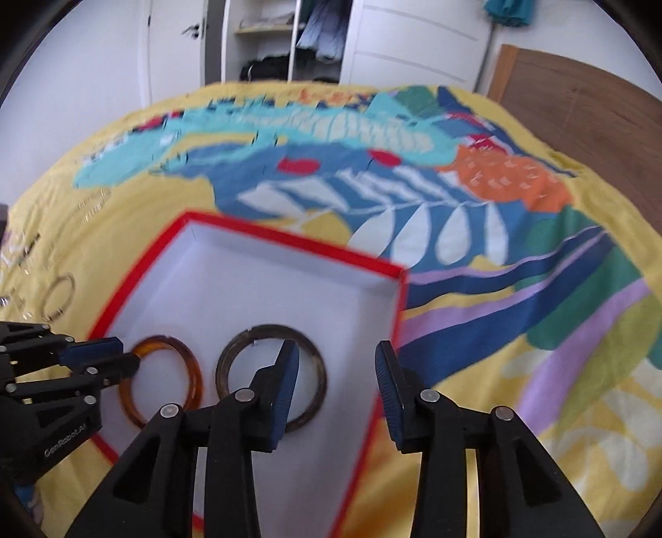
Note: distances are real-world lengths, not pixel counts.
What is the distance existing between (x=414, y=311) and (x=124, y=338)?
0.242 m

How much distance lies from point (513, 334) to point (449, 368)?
0.082 meters

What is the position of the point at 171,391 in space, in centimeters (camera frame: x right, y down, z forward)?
(-11.7, 7.7, 14.1)

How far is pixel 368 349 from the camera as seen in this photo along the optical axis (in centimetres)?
17.6

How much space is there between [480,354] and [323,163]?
1.027 feet

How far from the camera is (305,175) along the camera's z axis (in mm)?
316

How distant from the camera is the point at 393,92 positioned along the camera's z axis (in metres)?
0.719

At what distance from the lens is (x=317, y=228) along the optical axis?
0.242 metres

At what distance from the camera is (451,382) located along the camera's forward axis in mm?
155

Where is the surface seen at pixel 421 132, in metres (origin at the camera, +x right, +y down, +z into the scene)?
(0.196, -0.347, 0.496)

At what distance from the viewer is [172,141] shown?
1.287 ft

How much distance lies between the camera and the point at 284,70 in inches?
41.81

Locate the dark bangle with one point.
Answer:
(319, 373)

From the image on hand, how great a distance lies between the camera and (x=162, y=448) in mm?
47

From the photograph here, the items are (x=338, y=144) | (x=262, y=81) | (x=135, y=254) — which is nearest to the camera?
(x=135, y=254)

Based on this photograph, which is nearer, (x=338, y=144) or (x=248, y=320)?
(x=248, y=320)

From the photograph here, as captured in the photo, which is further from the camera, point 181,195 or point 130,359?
point 181,195

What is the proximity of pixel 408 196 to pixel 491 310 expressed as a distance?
179 mm
